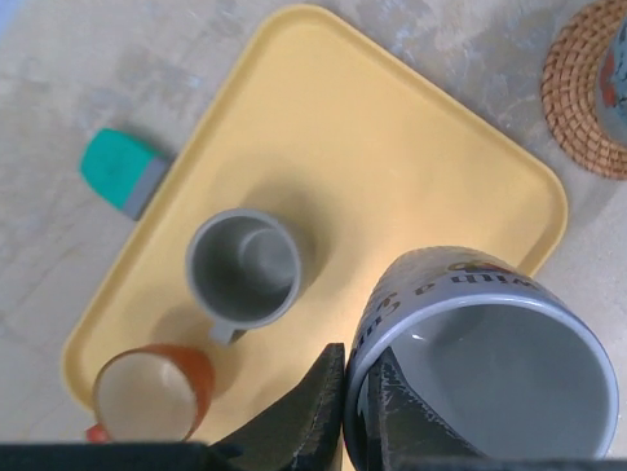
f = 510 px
Determine whether the grey cup at column 244, row 264 is narrower than 5 centimetres.
no
depth from camera for the orange cup at column 153, row 388
Spell it out.
twenty-nine centimetres
Where along the depth axis is the yellow tray at column 322, row 135, counting from the camera? Spell it out.
thirty-one centimetres
